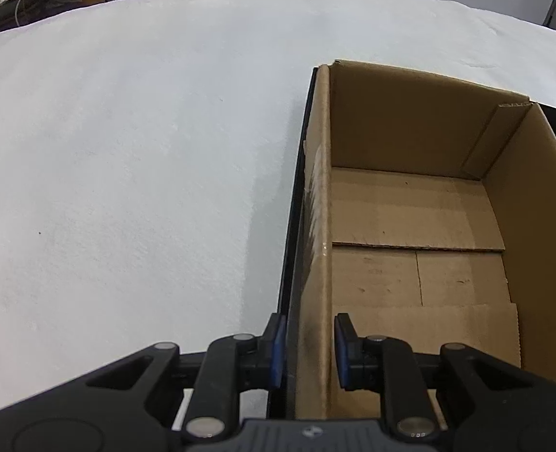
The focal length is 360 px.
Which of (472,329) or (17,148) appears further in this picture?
(17,148)

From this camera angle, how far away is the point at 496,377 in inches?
2.90

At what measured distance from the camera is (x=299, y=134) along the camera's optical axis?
0.314m

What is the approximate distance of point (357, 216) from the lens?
0.243 m

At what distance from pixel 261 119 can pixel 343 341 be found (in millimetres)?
262

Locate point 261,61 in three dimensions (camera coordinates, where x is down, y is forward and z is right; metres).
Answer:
(-0.190, 0.386, -0.022)

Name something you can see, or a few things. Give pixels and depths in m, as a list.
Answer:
- open cardboard box [417,223]: 0.239 m
- white bed cover [122,180]: 0.296 m

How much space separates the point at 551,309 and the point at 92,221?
1.107 ft

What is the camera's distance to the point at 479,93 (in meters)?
0.190

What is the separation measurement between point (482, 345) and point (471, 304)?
0.115 feet

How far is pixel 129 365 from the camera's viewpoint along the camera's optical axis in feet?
0.283

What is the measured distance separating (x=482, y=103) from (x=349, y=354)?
187 mm

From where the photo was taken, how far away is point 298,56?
38.9 centimetres

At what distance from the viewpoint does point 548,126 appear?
172 millimetres

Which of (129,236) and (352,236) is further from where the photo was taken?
(129,236)

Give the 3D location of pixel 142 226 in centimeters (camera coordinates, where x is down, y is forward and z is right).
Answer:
(0.0, 26.9, -10.6)

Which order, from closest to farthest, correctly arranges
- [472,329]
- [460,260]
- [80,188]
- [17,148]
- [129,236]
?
[472,329] < [460,260] < [129,236] < [80,188] < [17,148]

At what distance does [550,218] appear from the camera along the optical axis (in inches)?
6.59
